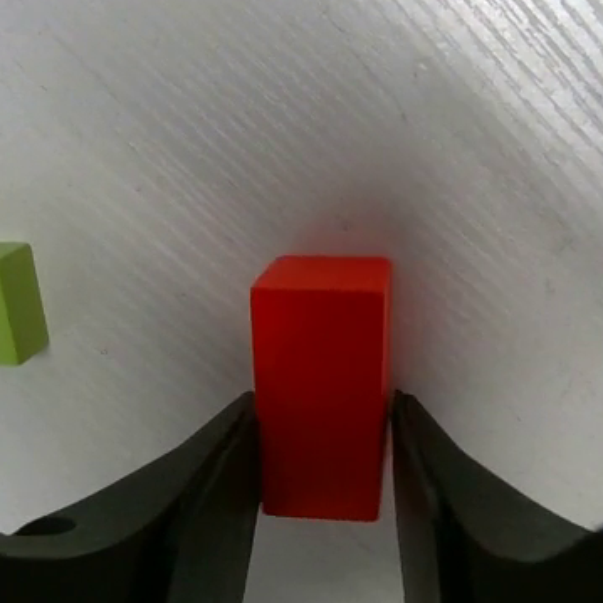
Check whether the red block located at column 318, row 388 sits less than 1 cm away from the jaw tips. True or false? False.
